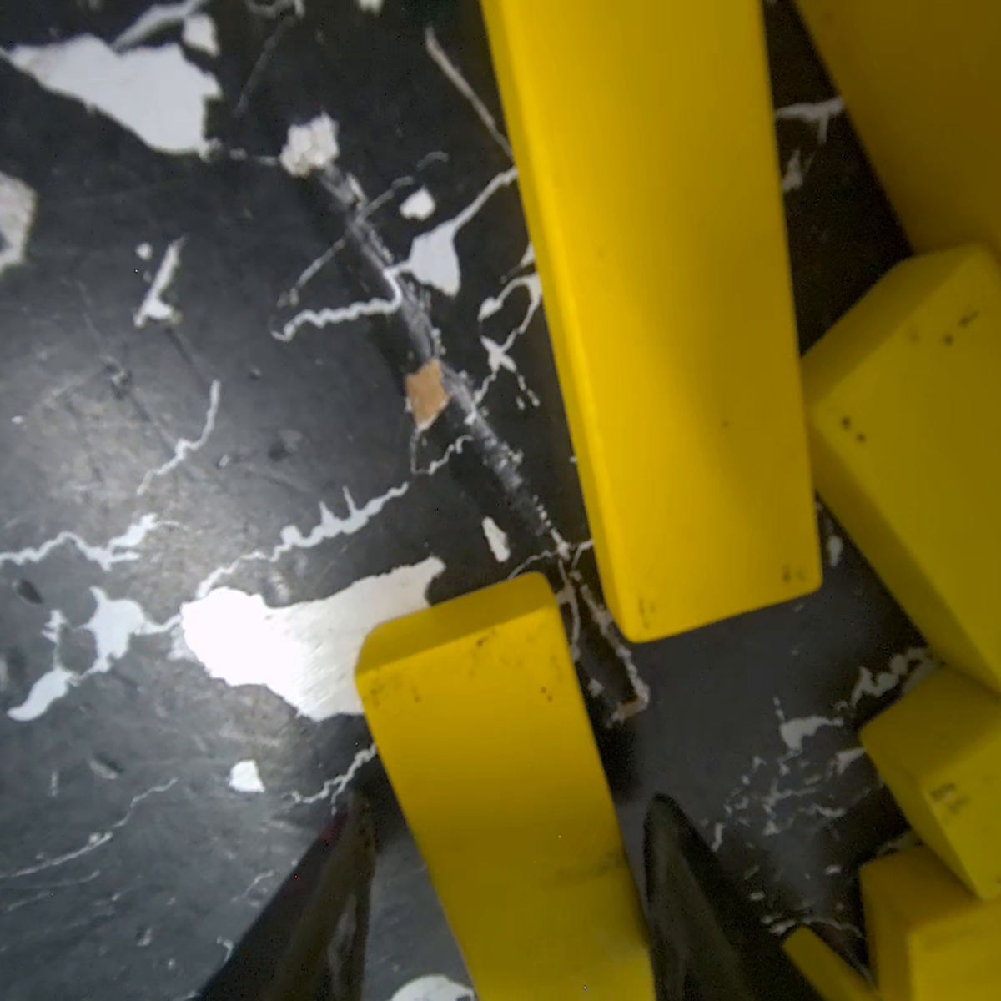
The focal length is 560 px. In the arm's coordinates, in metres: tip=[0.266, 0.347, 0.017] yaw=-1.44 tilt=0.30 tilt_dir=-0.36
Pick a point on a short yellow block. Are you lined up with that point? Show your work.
Short yellow block: at (464, 672)
Going straight down, the gripper lands at: (514, 828)
Gap right in the image ≈ -0.009 m
Gap up in the image ≈ 0.034 m
Image right, in the arm's axes = (cos(yaw), sin(yaw)) = (cos(-1.44), sin(-1.44)) = (0.130, -0.991)
Image up, in the arm's axes = (-sin(yaw), cos(yaw)) = (0.991, 0.130)
Move = gap right · image right + gap up · image up = -0.009 · (0.130, -0.991) + 0.034 · (0.991, 0.130) = (0.033, 0.013) m
Goal = tip + move = (0.266, 0.347) + (0.033, 0.013) = (0.299, 0.360) m
Distance to move = √(0.033² + 0.013²) = 0.035 m
Lined up (within 0.02 m)? 0.035 ≥ 0.02, so no
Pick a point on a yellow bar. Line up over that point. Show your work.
Yellow bar: at (636, 98)
Going straight down, the gripper lands at: (514, 828)
Gap right in the image ≈ 0.011 m
Gap up in the image ≈ 0.097 m
Image right, in the arm's axes = (cos(yaw), sin(yaw)) = (cos(-1.44), sin(-1.44)) = (0.130, -0.991)
Image up, in the arm's axes = (-sin(yaw), cos(yaw)) = (0.991, 0.130)
Move = gap right · image right + gap up · image up = 0.011 · (0.130, -0.991) + 0.097 · (0.991, 0.130) = (0.098, 0.002) m
Goal = tip + move = (0.266, 0.347) + (0.098, 0.002) = (0.364, 0.349) m
Distance to move = √(0.098² + 0.002²) = 0.098 m
Already lined up (within 0.02 m)? 0.098 ≥ 0.02, so no
